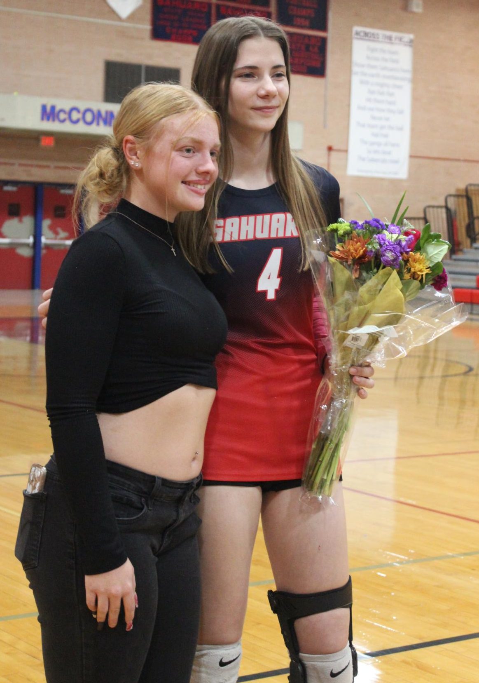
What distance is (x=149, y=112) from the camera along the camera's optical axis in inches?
62.8

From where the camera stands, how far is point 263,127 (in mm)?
1887

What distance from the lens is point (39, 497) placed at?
4.97 ft

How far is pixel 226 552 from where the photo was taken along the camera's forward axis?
1789mm

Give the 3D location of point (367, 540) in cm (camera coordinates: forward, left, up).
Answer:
(373, -50, -77)

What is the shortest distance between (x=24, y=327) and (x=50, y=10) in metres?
5.79

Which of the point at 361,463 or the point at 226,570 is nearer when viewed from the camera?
the point at 226,570

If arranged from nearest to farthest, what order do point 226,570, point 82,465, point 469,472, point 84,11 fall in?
1. point 82,465
2. point 226,570
3. point 469,472
4. point 84,11

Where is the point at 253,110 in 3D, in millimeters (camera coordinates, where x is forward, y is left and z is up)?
(1884, -27, 454)

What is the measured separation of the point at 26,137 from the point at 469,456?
11.1 metres

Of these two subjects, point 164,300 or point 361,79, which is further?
point 361,79

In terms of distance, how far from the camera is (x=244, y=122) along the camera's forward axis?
1.89 metres

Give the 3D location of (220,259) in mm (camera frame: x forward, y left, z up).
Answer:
(1845, 37, 157)

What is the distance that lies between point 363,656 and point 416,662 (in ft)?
0.48

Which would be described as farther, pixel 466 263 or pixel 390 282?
pixel 466 263

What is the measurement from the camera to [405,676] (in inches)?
99.4

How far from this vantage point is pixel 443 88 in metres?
17.3

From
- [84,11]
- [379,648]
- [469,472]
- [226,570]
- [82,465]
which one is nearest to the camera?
[82,465]

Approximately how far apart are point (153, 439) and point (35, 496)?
0.68ft

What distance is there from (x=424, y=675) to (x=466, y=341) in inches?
351

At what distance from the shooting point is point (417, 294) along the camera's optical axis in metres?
1.88

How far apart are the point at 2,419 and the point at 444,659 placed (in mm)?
3812

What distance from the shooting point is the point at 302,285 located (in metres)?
1.93
